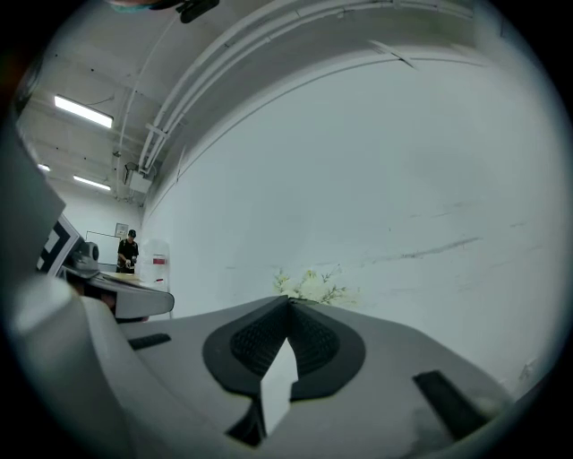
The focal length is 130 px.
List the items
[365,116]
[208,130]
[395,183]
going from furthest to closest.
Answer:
[208,130] → [365,116] → [395,183]

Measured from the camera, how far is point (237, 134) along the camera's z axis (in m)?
0.99

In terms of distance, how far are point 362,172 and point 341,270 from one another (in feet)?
1.23

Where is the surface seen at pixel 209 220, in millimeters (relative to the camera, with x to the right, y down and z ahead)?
(-557, -57, 898)

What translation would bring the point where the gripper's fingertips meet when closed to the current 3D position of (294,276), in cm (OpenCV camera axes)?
(3.4, 13.9, 40.8)

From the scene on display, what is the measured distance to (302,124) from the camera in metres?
0.66

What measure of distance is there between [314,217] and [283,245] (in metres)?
0.17

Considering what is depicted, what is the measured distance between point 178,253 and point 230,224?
0.90 m

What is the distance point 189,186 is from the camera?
1277 millimetres

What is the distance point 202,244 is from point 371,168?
1.10 m

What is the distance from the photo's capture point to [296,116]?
691 mm

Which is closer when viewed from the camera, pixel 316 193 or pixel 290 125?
pixel 316 193

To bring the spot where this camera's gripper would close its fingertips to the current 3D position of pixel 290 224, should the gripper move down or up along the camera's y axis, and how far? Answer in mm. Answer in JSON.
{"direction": "up", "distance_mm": 67}

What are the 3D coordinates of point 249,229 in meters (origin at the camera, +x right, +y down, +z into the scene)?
(-0.194, 0.010, 0.680)

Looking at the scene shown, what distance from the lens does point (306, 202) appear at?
0.55 metres

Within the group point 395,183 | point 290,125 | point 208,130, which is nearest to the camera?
point 395,183

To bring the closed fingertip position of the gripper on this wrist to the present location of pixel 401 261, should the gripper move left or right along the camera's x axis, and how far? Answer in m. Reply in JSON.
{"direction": "right", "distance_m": 0.371}

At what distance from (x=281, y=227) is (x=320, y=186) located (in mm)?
239

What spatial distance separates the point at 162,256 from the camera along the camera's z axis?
1294mm

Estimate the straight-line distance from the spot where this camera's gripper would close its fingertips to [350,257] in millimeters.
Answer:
397

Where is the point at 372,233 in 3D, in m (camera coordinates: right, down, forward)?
(0.286, 0.019, 0.412)

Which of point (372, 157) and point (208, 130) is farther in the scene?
point (208, 130)

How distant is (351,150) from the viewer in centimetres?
49.7

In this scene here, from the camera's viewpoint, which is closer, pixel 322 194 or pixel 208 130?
pixel 322 194

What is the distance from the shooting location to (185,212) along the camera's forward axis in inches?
46.95

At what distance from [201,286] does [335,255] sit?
3.016ft

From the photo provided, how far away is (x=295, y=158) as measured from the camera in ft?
2.05
